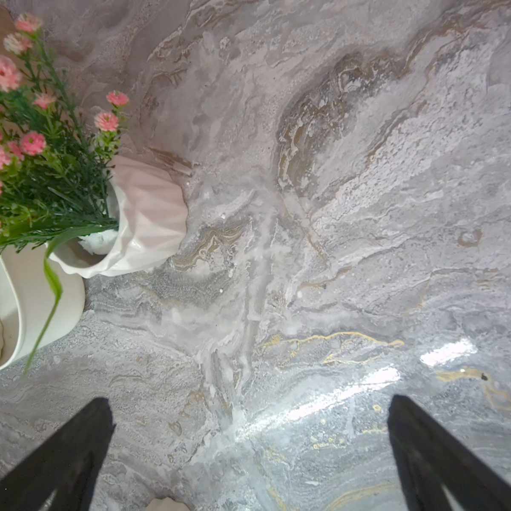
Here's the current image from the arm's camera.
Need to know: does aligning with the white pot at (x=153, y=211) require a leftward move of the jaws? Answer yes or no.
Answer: Yes.
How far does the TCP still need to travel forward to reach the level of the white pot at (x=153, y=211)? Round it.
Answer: Around 6 inches.
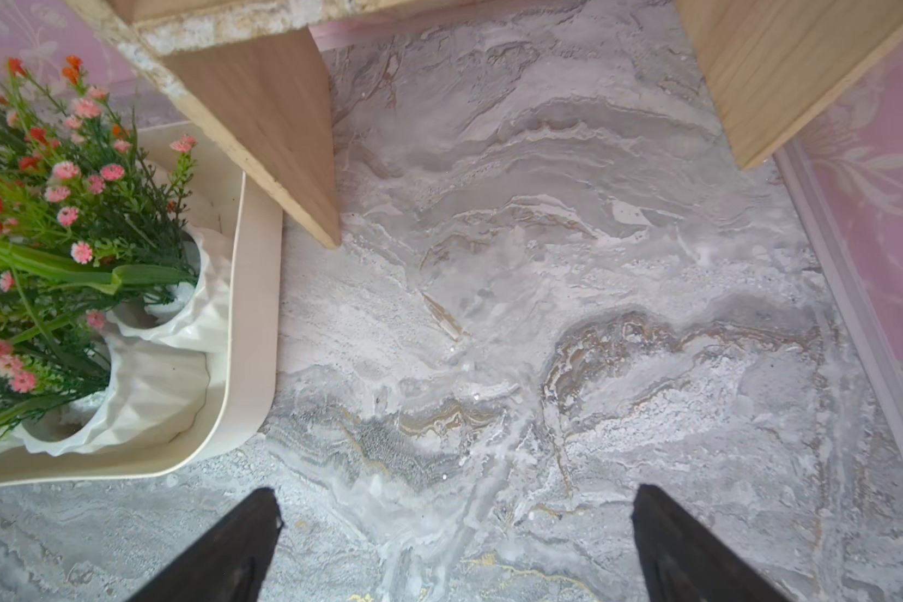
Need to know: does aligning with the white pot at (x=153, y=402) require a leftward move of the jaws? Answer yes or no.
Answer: Yes.
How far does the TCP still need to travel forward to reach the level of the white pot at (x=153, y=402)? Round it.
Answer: Around 6 inches.
